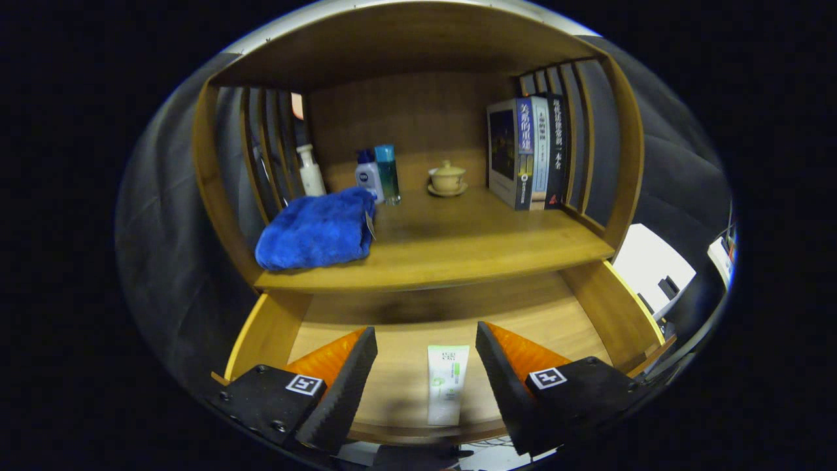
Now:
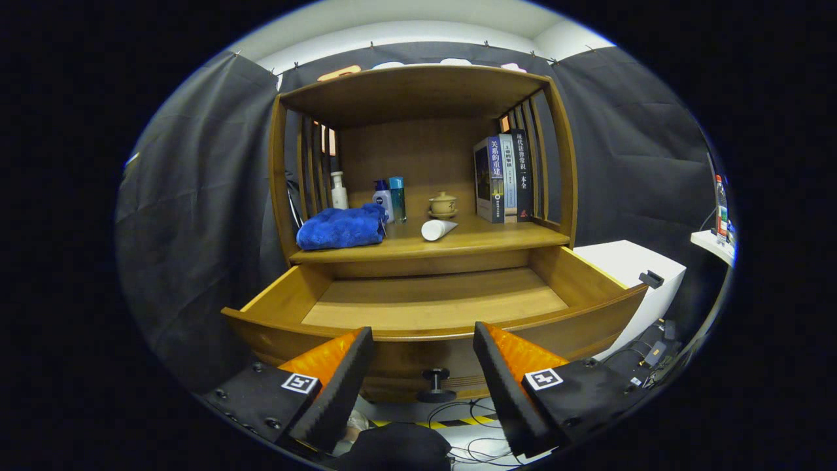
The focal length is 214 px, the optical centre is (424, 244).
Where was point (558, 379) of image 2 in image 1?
on the gripper
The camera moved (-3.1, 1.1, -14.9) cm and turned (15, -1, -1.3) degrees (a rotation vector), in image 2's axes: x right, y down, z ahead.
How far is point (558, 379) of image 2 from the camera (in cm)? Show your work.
Match in image 1: it moves with the camera, so can't triangulate
Depth ~ 5.8 cm
